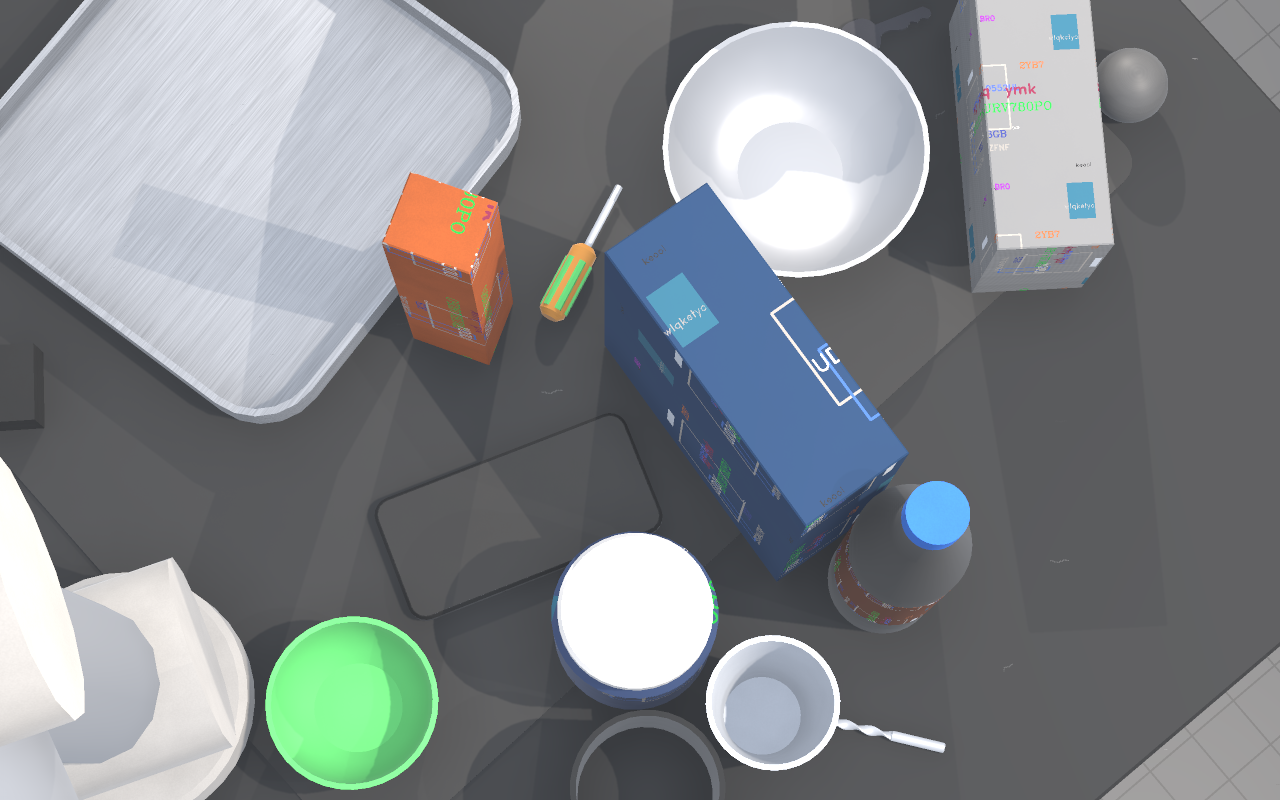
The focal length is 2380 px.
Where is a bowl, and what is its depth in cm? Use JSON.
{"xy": [801, 144], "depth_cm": 137.4}
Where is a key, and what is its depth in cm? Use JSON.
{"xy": [890, 25], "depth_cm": 139.1}
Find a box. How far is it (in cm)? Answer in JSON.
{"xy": [1030, 143], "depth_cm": 128.4}
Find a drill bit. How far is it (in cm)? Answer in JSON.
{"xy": [894, 736], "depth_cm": 130.4}
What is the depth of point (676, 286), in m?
1.156
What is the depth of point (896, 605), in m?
1.204
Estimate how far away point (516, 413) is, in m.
1.343
